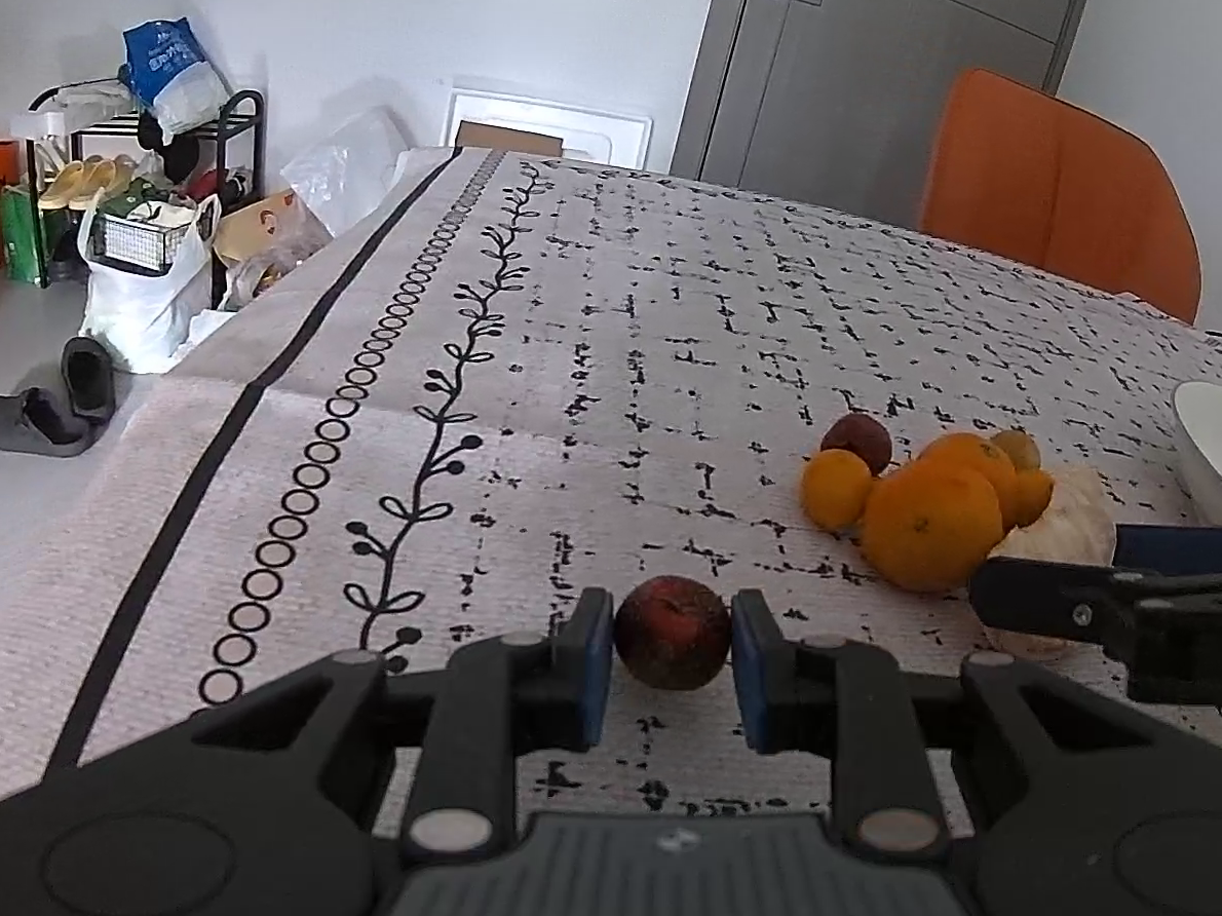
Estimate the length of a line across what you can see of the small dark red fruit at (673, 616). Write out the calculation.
Real span ~ 2.2 cm
Edges: (673, 575), (673, 691)
Span in the image = 691 - 575 = 116 px
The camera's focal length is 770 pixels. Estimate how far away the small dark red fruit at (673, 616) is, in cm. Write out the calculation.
Distance from the camera = focal length * real span / span in the image = 770 * 2.2 / 116 = 14.6 cm
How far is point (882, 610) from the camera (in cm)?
21.4
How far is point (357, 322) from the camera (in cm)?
27.6
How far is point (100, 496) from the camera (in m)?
0.17
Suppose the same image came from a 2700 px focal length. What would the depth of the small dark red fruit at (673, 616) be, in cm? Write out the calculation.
Distance from the camera = focal length * real span / span in the image = 2700 * 2.2 / 116 = 51.2 cm
